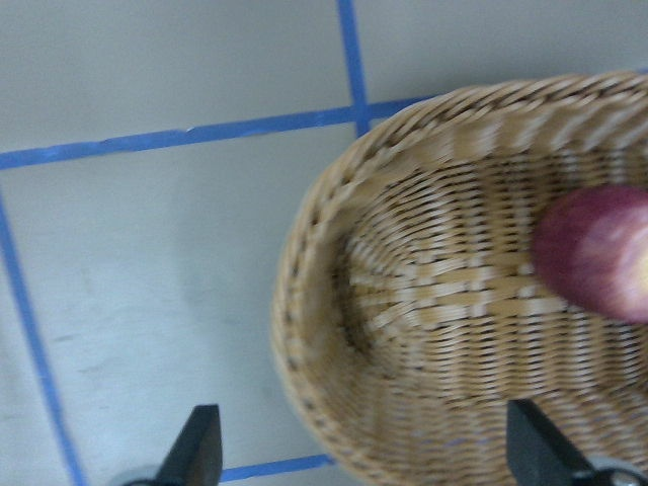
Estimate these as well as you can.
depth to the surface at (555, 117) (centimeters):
24.5
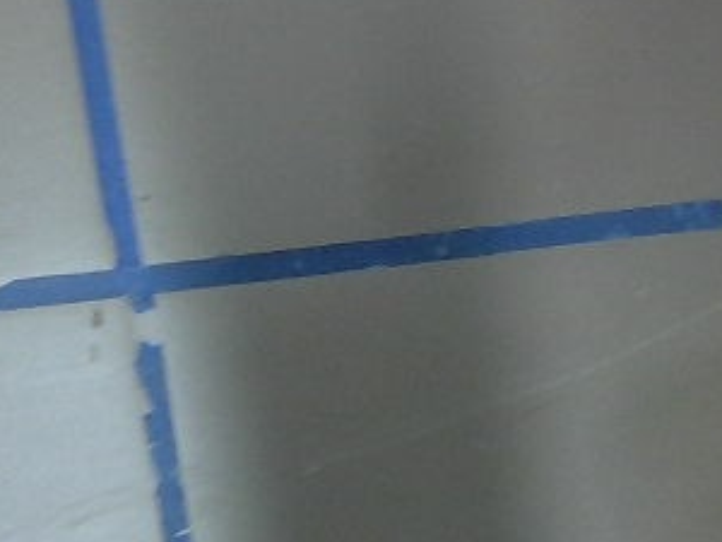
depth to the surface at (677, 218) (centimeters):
38.1
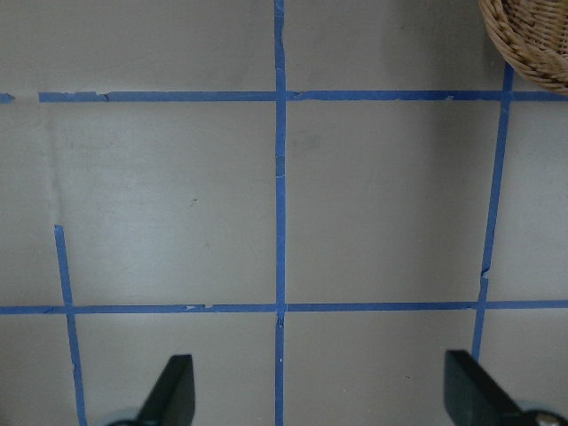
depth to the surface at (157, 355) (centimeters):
49.3
